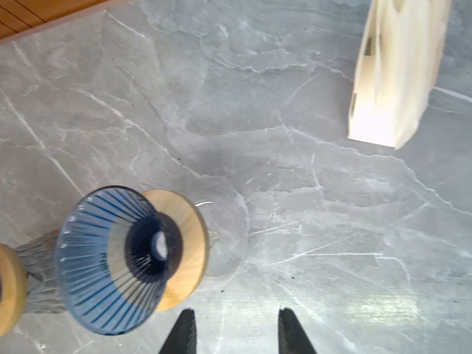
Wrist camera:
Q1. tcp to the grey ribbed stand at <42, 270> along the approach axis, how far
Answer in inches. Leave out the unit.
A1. 7.0

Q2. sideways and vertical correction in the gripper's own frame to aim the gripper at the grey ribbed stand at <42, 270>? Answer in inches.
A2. 9.5 left, 6.2 down

